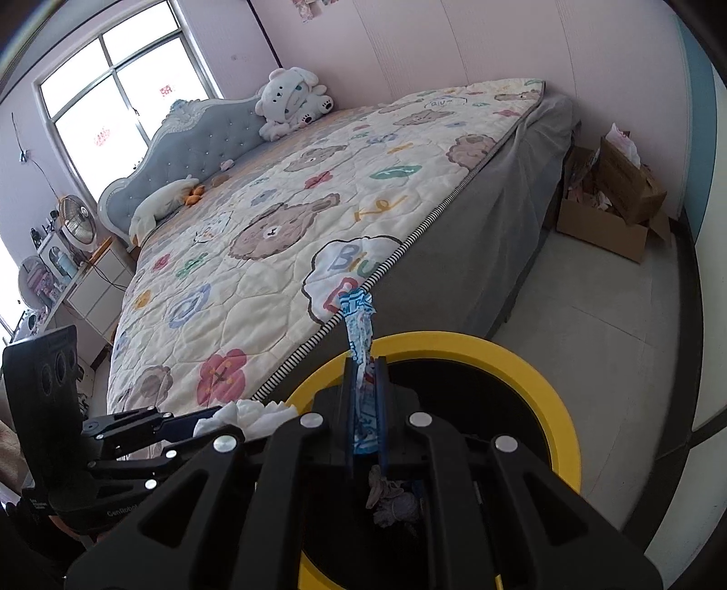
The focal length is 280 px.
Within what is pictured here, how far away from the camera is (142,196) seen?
1.560 metres

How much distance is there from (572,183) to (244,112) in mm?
2418

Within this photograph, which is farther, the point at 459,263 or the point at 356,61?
the point at 356,61

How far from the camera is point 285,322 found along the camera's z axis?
1.028ft

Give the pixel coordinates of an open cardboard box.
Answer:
(604, 222)

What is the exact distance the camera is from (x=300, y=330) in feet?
0.972

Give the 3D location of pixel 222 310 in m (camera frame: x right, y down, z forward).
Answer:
(-0.205, 0.022, 0.363)

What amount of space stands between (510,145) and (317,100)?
6.546 feet

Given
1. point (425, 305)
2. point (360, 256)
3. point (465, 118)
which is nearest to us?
point (360, 256)

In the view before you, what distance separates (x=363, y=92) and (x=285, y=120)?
0.686 metres

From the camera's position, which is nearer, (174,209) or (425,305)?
(425,305)

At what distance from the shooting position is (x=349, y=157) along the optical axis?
69.6 cm

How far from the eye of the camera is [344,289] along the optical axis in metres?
0.315

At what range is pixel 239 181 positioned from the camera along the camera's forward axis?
3.953ft

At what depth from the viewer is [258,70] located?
6.010 feet

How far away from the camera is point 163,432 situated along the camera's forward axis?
14.4 centimetres

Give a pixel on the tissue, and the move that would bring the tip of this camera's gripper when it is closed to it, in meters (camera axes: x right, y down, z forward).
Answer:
[254,415], offset (-0.078, 0.046, 0.040)

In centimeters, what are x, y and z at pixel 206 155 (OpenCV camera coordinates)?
(-129.8, -113.7, 179.9)

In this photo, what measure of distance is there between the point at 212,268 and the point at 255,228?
0.405ft
